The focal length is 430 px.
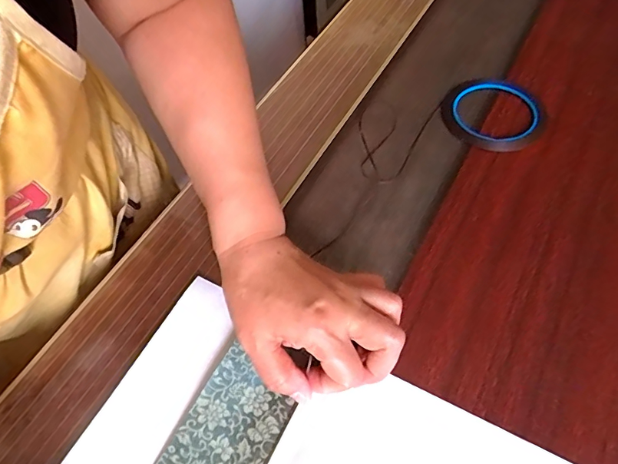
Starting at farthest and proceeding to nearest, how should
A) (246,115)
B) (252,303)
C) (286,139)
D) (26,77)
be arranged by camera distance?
(286,139) → (246,115) → (252,303) → (26,77)

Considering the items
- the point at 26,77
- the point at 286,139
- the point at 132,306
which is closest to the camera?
the point at 26,77

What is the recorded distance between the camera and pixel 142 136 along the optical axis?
1.505ft

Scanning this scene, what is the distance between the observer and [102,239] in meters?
0.372

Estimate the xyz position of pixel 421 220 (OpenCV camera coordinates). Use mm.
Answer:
(97, -10, 374)

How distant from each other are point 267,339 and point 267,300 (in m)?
0.026

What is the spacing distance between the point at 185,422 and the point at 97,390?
0.250 feet

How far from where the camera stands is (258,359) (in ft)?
0.919

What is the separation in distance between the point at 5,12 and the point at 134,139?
306mm

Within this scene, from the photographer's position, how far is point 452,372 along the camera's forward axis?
0.305 metres

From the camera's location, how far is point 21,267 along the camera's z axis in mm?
302

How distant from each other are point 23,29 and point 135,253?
24.7 centimetres

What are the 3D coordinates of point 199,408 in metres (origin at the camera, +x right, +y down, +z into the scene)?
(-0.075, 0.121, 0.295)

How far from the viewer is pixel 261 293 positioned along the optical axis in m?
0.278

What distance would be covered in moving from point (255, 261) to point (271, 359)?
6.4cm

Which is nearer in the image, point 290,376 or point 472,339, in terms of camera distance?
point 290,376

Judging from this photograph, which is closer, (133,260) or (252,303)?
(252,303)

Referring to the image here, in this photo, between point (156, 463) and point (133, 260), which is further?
point (133, 260)

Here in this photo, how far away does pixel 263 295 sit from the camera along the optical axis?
0.276 m

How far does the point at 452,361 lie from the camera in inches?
12.20

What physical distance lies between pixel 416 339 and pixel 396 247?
0.262 ft

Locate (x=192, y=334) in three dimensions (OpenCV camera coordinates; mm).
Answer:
(-91, 80, 334)

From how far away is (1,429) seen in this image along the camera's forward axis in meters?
0.307
